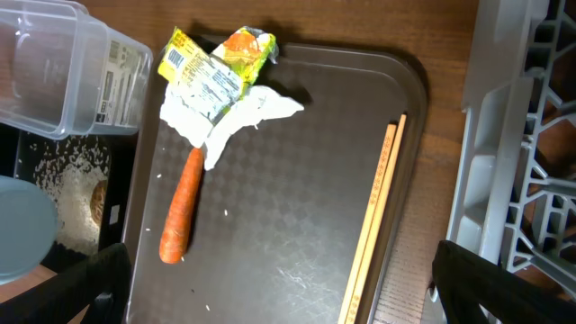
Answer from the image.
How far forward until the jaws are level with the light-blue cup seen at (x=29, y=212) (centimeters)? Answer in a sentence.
Projected onto the approach axis, the distance from the fingertips to the light-blue cup seen at (x=29, y=212) comes to 16.6 centimetres.
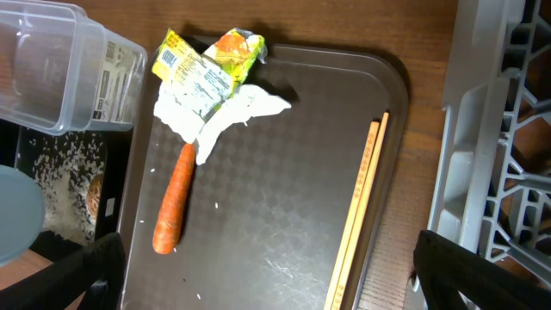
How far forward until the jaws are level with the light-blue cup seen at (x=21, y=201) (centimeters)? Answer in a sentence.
Projected onto the approach axis, the distance from the fingertips to the light-blue cup seen at (x=21, y=201) comes to 16.0 centimetres.
